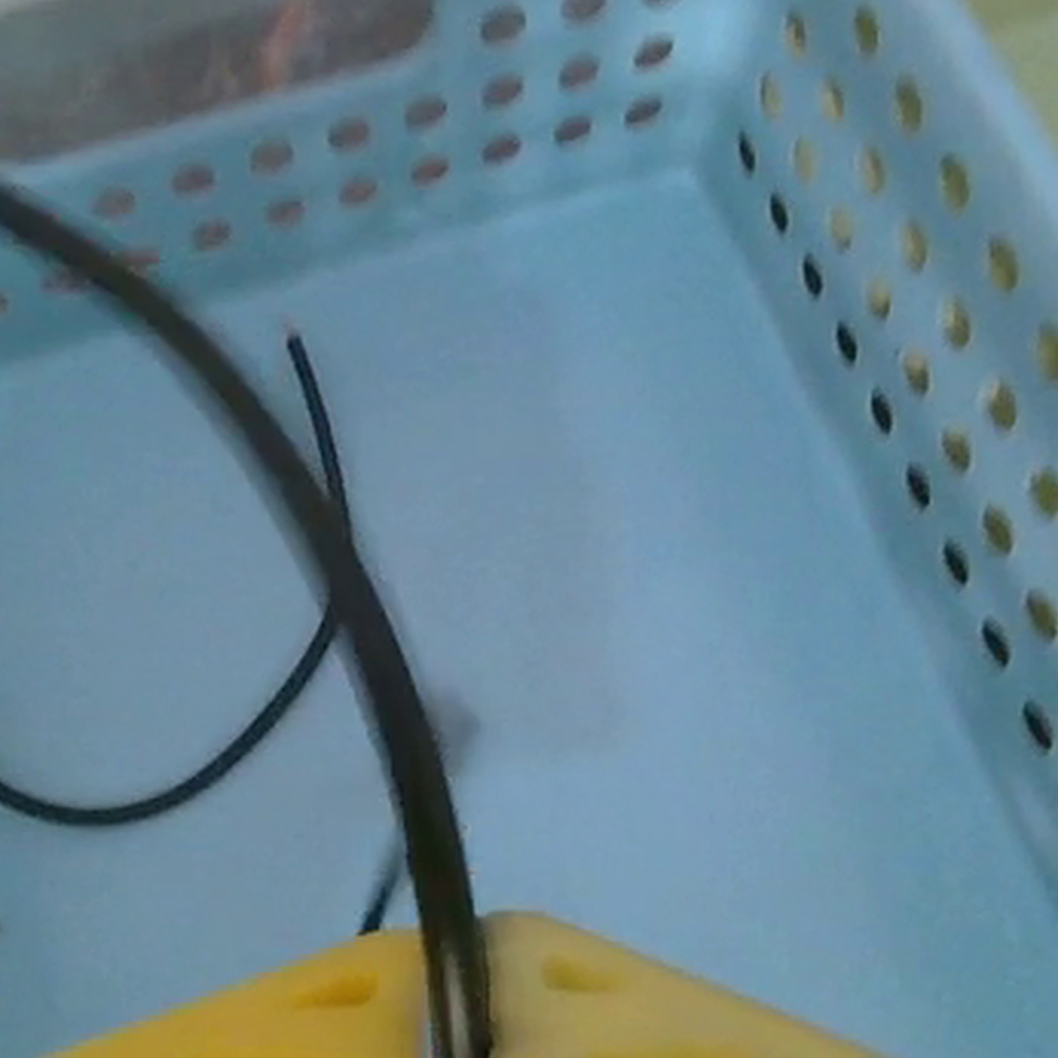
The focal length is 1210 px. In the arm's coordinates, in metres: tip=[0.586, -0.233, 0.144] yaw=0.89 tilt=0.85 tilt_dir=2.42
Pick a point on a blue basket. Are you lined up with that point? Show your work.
Blue basket: at (912, 677)
Going straight down, the gripper lands at: (432, 1011)
Gap right in the picture ≈ 0.088 m
Gap up in the picture ≈ 0.056 m
Picture right, in the arm's axes = (cos(yaw), sin(yaw)) = (cos(0.89), sin(0.89)) = (0.629, 0.777)
Picture up, in the arm's axes = (-sin(yaw), cos(yaw)) = (-0.777, 0.629)
Move = gap right × picture right + gap up × picture up = 0.088 × (0.629, 0.777) + 0.056 × (-0.777, 0.629) = (0.012, 0.104) m
Target = tip + move = (0.586, -0.233) + (0.012, 0.104) = (0.598, -0.129) m
Length of the move = √(0.012² + 0.104²) = 0.105 m
Lined up (within 0.02 m)? 0.105 ≥ 0.02, so no
